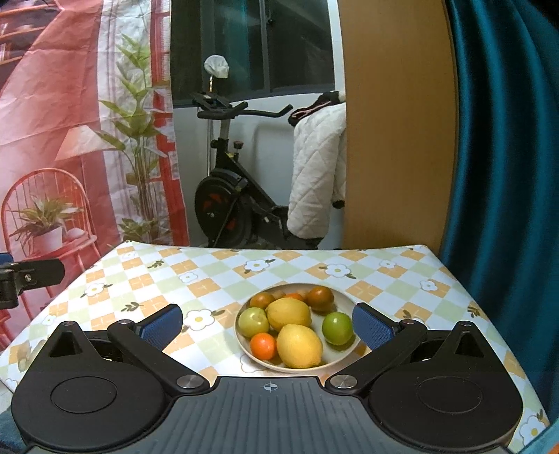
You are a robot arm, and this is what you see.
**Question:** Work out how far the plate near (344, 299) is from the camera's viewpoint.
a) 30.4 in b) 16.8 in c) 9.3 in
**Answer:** b)

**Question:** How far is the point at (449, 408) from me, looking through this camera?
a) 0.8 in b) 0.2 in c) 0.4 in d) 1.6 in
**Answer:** d)

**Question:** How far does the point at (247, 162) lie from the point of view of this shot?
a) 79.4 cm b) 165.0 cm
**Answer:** b)

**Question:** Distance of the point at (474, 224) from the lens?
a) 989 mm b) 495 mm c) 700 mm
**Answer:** b)

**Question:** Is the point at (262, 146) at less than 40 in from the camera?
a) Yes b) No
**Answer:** b)

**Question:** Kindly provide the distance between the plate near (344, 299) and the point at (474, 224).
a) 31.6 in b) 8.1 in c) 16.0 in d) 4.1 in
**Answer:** c)

